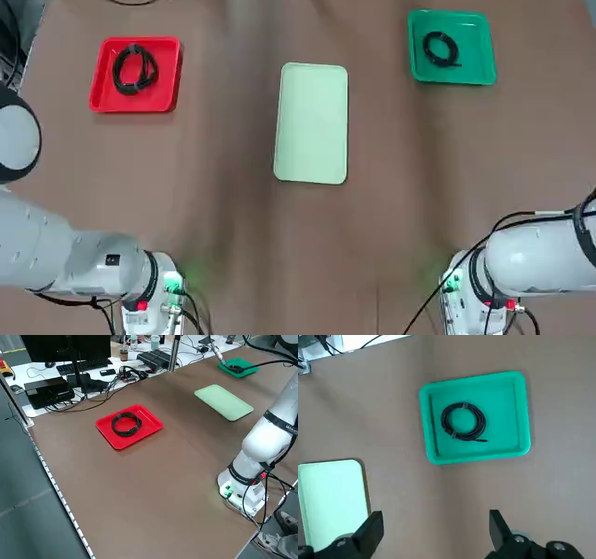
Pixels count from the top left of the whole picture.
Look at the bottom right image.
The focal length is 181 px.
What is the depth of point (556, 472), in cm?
58.9
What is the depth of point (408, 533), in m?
0.662
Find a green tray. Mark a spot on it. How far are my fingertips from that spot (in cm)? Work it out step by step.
Where the fingertips would meet: pixel (437, 511), depth: about 15.6 cm
Green tray: pixel (517, 414), depth: about 58.5 cm
Ahead = object depth - fingertip depth = 58.5 - 15.6 = 42.9 cm
Right of the fingertips: about 23.6 cm
Down from the fingertips: about -16.3 cm
Straight-line distance = sqrt(ahead^2 + right^2 + down^2) = sqrt(42.9^2 + 23.6^2 + (-16.3)^2) = 51.6 cm
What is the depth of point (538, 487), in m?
0.599
